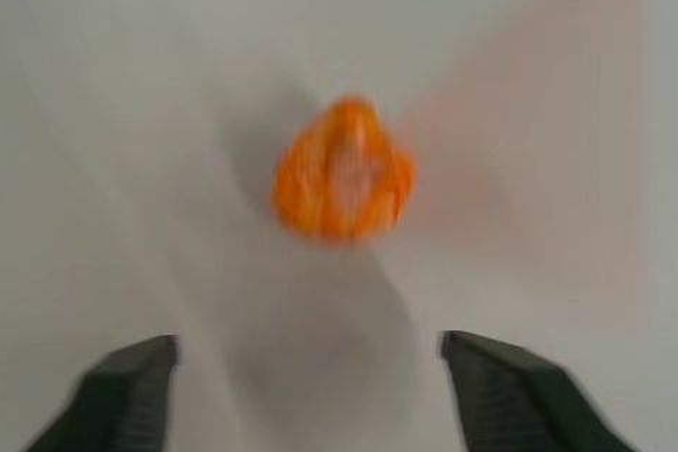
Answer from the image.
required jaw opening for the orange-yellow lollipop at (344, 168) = 2.8 centimetres
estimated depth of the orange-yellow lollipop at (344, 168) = 11.1 centimetres
